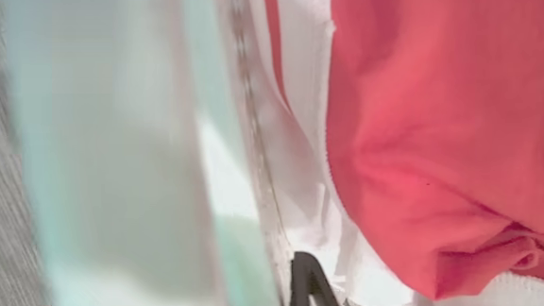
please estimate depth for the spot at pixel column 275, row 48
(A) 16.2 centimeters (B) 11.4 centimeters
(B)

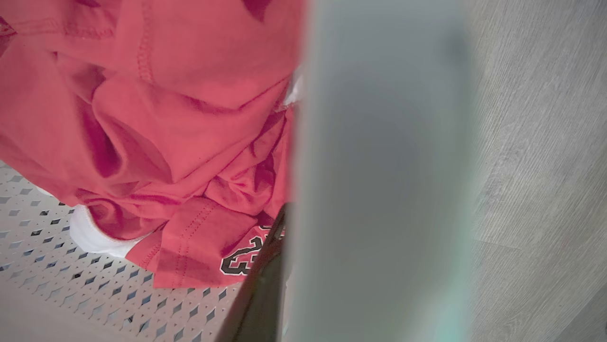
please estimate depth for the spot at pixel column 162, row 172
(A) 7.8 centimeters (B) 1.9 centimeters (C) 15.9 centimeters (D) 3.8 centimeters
(C)

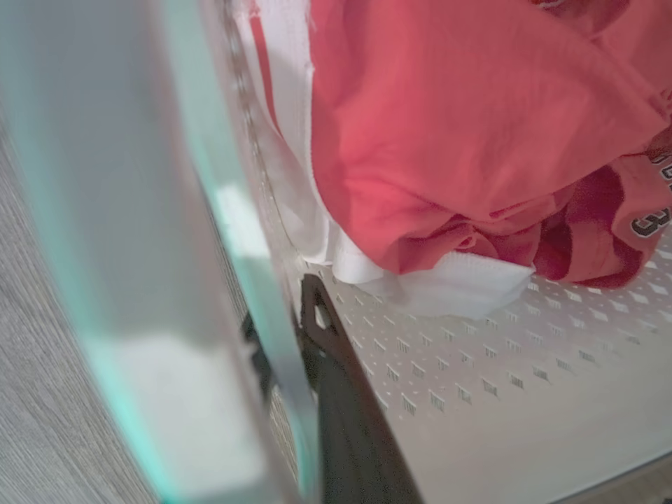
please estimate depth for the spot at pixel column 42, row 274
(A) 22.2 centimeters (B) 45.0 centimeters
(A)

